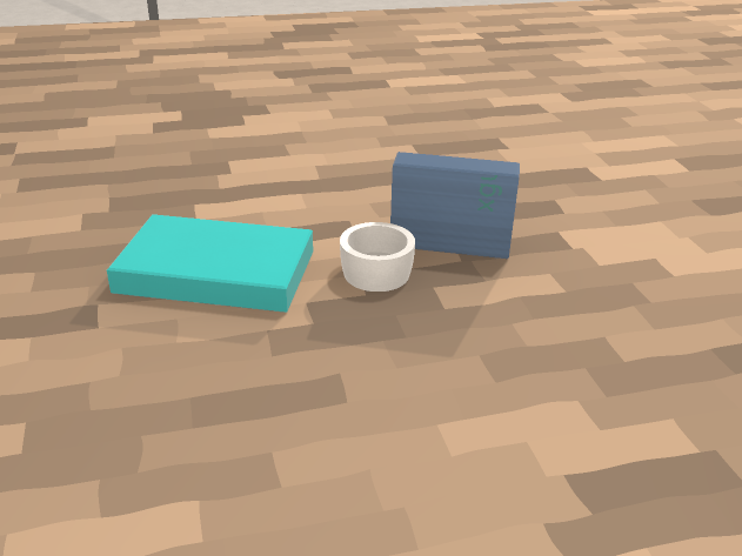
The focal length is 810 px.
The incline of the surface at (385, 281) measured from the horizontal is 81°.
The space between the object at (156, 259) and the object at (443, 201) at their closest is 1.3 in.
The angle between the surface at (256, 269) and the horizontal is 0°.
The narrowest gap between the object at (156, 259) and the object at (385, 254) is 0.5 in.
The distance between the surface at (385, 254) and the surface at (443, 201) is 1.3 in.
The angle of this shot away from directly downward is 57°.
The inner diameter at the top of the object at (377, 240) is 0.9 in.
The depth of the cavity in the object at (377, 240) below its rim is 0.5 in.
